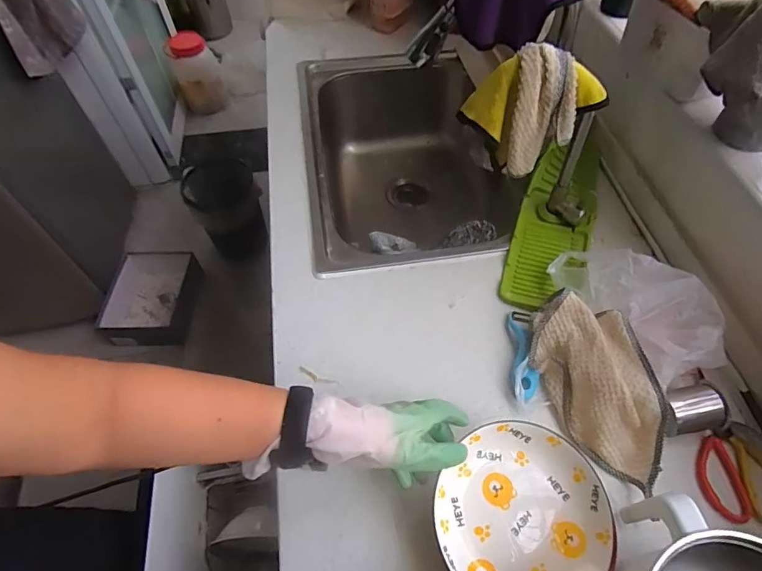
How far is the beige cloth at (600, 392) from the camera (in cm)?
52.5
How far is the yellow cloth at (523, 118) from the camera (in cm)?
55.0
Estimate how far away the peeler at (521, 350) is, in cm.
58.1
